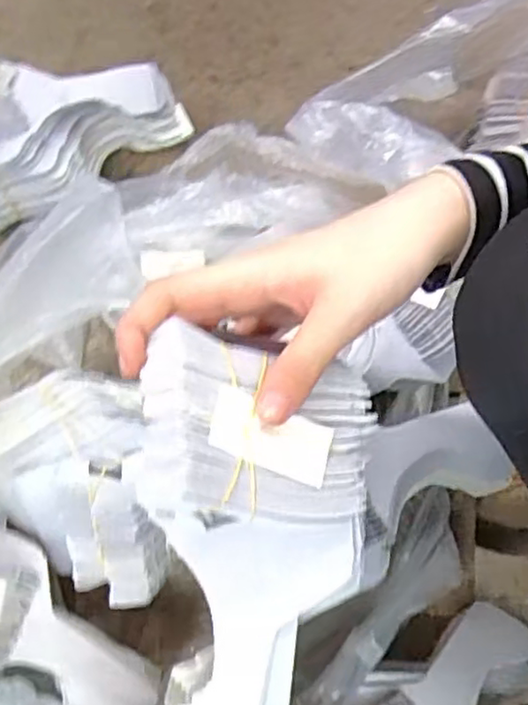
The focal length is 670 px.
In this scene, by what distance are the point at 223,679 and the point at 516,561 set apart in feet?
1.259

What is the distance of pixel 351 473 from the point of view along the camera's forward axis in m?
0.288

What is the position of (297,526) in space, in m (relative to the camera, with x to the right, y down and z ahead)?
(0.014, 0.071, 0.272)

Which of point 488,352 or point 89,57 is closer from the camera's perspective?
point 488,352

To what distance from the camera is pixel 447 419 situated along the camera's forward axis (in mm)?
449

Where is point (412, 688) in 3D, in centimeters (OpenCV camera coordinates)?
(8.5, 19.3, 38.3)

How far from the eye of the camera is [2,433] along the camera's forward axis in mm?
431

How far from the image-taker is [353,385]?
299mm

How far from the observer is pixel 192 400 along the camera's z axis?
0.263m

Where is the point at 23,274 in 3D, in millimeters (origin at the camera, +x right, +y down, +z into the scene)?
(-146, -47, 399)

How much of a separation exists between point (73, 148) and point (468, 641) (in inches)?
18.65

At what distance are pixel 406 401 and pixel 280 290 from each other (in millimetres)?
251

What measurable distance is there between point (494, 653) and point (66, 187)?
464 mm

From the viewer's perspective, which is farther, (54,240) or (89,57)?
(89,57)

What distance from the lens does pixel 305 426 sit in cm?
28.4

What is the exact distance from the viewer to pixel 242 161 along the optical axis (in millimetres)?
522

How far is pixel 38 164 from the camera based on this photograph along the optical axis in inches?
20.87

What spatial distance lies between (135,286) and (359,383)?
0.222m

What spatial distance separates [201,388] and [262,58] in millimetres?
661

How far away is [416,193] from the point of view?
1.000 feet

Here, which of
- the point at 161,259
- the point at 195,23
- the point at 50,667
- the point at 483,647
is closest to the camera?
the point at 50,667

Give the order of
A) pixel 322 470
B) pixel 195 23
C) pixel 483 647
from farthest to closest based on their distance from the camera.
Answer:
1. pixel 195 23
2. pixel 483 647
3. pixel 322 470

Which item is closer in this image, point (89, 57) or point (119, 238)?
point (119, 238)
